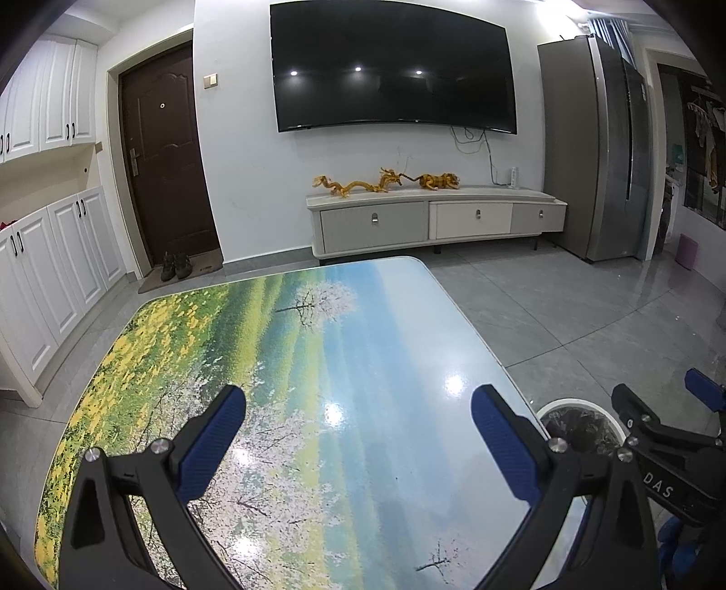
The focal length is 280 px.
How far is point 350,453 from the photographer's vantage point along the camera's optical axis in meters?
0.21

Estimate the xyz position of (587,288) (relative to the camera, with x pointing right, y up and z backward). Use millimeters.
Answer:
(1342, 100, -1228)

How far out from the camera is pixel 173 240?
2008 millimetres

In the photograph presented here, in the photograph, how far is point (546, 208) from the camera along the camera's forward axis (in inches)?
59.89

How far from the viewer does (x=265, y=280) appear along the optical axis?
48.7cm

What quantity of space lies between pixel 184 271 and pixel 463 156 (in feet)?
6.84

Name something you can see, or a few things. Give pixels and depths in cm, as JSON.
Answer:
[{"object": "landscape-printed table", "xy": [282, 363], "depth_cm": 30.4}, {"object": "dark door", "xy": [164, 154], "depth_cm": 162.0}]

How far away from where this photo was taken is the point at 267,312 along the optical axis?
39.7cm

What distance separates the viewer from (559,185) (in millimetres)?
1562

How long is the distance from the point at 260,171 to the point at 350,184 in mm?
530

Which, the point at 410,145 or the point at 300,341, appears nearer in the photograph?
the point at 300,341

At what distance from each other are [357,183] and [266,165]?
1.760 feet

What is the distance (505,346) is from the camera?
0.93 metres

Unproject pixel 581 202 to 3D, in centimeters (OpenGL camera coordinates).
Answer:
(157.3, 73.2, -140.7)

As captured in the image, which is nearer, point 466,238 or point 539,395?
point 539,395

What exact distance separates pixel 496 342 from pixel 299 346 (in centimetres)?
86.6

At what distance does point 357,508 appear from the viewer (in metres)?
0.16

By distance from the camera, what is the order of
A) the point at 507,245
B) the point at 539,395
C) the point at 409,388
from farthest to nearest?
the point at 507,245 > the point at 539,395 > the point at 409,388
